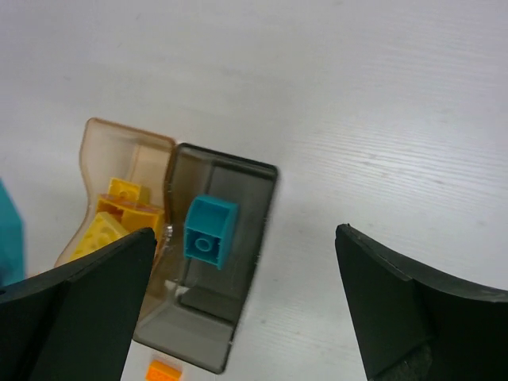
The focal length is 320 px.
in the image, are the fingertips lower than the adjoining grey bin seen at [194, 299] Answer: no
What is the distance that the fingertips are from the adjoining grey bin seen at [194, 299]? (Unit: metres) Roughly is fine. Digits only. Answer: 0.18
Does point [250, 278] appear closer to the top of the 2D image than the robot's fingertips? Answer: no
